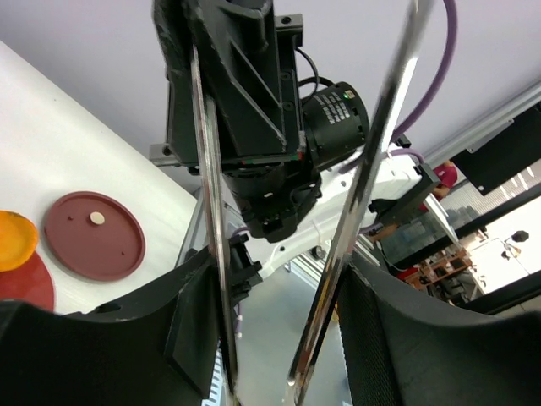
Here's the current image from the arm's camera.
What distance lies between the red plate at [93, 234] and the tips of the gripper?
About 0.419 m.

